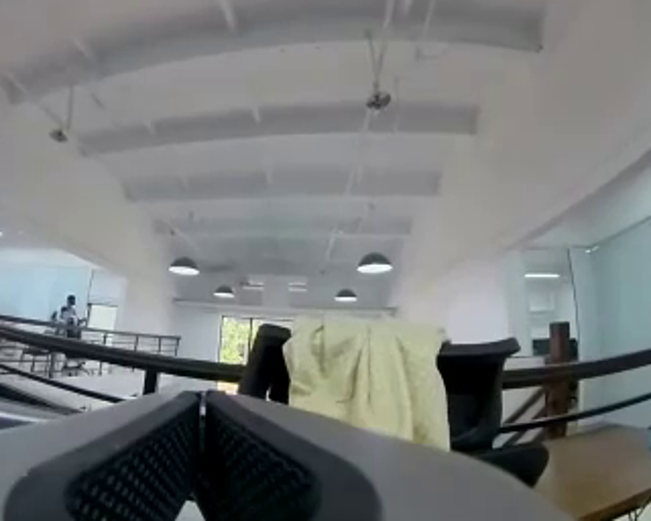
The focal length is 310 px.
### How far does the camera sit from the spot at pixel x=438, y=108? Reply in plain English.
From where the picture was taken, the spot at pixel x=438, y=108 is about 135 in away.

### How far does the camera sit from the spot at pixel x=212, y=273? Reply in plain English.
From where the picture was taken, the spot at pixel x=212, y=273 is about 238 in away.

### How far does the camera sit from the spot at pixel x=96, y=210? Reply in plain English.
From where the picture was taken, the spot at pixel x=96, y=210 is about 161 in away.

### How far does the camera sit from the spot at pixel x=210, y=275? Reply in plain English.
From where the picture was taken, the spot at pixel x=210, y=275 is about 237 in away.

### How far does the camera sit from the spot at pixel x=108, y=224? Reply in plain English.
From where the picture was taken, the spot at pixel x=108, y=224 is about 172 in away.

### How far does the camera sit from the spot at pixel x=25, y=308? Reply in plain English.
From where the picture was taken, the spot at pixel x=25, y=308 is about 152 in away.

